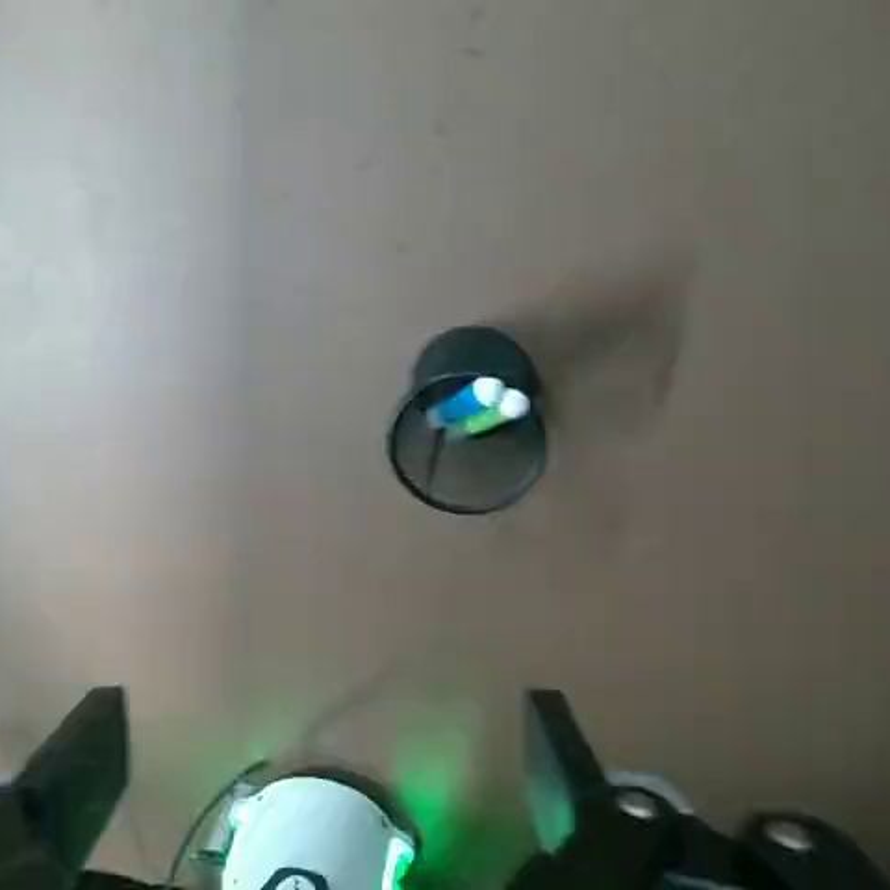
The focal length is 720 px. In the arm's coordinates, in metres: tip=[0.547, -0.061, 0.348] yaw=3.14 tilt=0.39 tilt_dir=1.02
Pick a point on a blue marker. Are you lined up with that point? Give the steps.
Blue marker: pixel (455, 408)
Where the gripper would land: (468, 304)
Error right in the image ≈ -0.003 m
Error up in the image ≈ -0.058 m
Image right, in the arm's axes = (cos(yaw), sin(yaw)) = (cos(3.14), sin(3.14)) = (-1.000, 0.002)
Image up, in the arm's axes = (-sin(yaw), cos(yaw)) = (-0.002, -1.000)
Move = error right * image right + error up * image up = -0.003 * (-1.000, 0.002) + (-0.058) * (-0.002, -1.000) = (0.003, 0.058) m
New position = tip + move = (0.547, -0.061) + (0.003, 0.058) = (0.550, -0.003) m
Distance to move = sqrt(0.003^2 + 0.058^2) = 0.058 m
Lined up (within 0.02 m)? 0.058 >= 0.02, so no
